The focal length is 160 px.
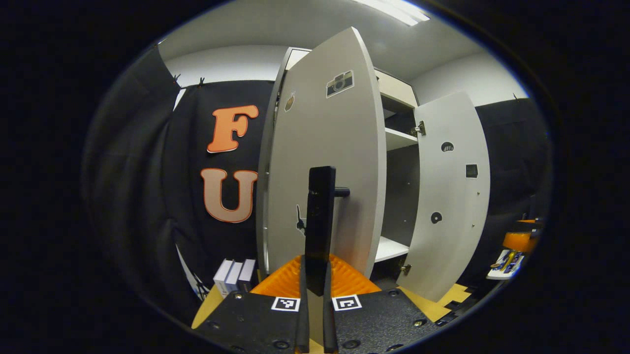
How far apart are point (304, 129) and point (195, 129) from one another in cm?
83.2

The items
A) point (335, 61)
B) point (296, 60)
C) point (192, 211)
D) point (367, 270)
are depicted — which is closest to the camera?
point (367, 270)

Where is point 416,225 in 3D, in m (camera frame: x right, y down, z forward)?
(0.341, 0.178, 0.422)

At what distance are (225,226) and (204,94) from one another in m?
0.924

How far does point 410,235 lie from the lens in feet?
1.453

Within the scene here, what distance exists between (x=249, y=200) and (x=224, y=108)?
611 millimetres

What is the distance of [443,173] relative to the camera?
13.36 inches

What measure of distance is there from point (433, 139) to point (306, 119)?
0.414 m

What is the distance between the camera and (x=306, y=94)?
0.222 meters

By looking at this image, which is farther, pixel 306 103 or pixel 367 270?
pixel 306 103

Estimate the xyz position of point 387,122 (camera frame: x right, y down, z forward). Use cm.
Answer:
(32.3, -28.0, 59.6)

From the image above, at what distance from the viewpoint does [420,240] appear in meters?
0.387

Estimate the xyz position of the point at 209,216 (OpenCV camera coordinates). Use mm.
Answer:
(-542, 221, 675)

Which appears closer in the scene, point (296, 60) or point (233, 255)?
point (296, 60)

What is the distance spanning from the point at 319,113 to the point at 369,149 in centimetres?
10.0

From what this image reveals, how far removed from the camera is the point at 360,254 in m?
0.115

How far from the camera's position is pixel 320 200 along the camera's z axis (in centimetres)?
12.0

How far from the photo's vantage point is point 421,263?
0.351 meters

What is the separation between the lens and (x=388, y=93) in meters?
0.403

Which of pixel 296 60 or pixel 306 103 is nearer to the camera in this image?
pixel 306 103

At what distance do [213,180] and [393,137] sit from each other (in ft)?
2.660

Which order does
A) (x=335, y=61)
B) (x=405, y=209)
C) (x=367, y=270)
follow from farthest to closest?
(x=405, y=209)
(x=335, y=61)
(x=367, y=270)

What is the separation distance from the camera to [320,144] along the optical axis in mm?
178
